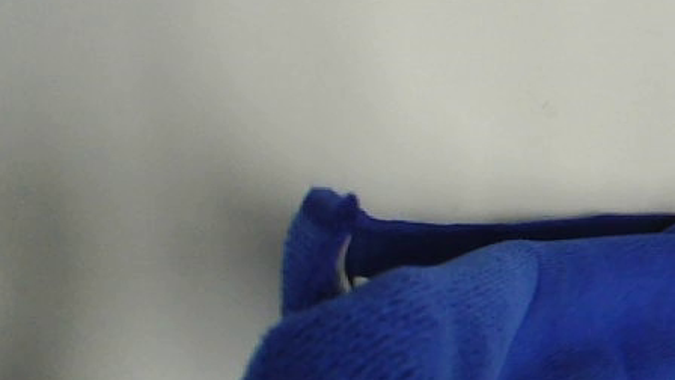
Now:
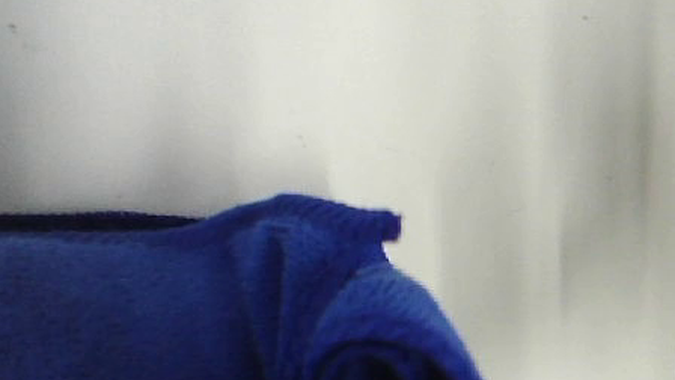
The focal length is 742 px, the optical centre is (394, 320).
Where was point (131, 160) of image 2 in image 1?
[599, 167]
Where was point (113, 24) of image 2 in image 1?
[591, 92]
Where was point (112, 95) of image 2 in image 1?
[590, 132]
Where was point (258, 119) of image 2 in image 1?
[661, 138]
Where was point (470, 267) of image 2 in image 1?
out of view
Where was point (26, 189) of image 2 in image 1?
[554, 186]
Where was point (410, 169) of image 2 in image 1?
out of view
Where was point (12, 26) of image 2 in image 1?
[548, 100]
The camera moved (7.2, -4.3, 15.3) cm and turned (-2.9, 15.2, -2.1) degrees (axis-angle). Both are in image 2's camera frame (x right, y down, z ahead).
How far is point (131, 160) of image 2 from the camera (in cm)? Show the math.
Same point in image 1: (599, 167)
Lens distortion: small
Corrected for the turn = (599, 167) rotated by (2.9, -15.2, 2.1) degrees = (404, 138)
Parallax in x = 404 - 131 = 273 px
Pixels from centre = 404 - 394 = 10 px
Depth = (focal length × move right - pixels from centre × move ahead) / parallax = (742 × 7.2 - 10 × 15.3) / 273 = (5342.4 - 153) / 273 = 5189.4 / 273 = 19.0 cm
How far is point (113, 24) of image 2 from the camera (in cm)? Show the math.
Same point in image 1: (591, 92)
Lens distortion: small
Corrected for the turn = (591, 92) rotated by (2.9, -15.2, 2.1) degrees = (400, 63)
Parallax in x = 400 - 113 = 287 px
Pixels from centre = 400 - 394 = 6 px
Depth = (focal length × move right - pixels from centre × move ahead) / parallax = (742 × 7.2 - 6 × 15.3) / 287 = (5342.4 - 91.8) / 287 = 5250.6 / 287 = 18.3 cm
